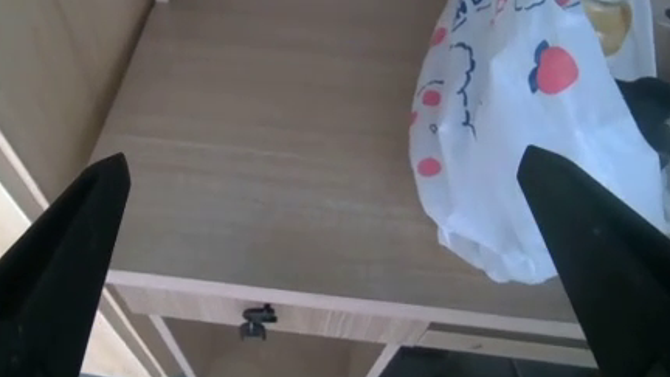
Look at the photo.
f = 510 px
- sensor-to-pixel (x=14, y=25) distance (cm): 32.1
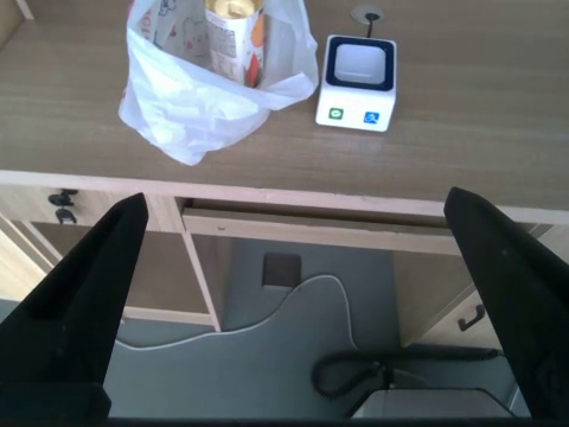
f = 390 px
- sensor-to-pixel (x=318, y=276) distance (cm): 111.4
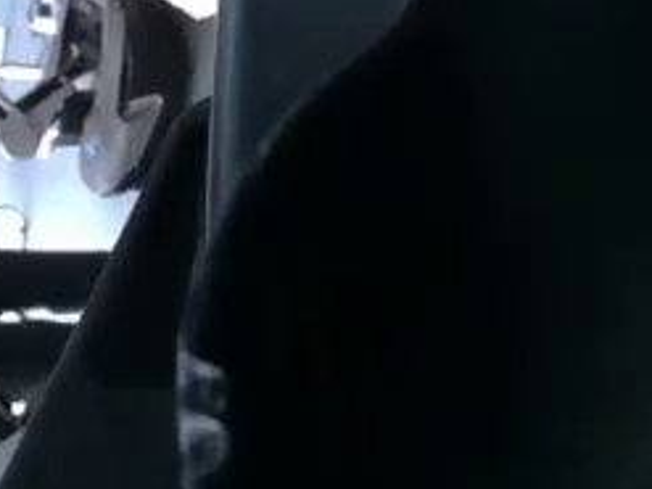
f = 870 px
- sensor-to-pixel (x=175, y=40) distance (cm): 212.6
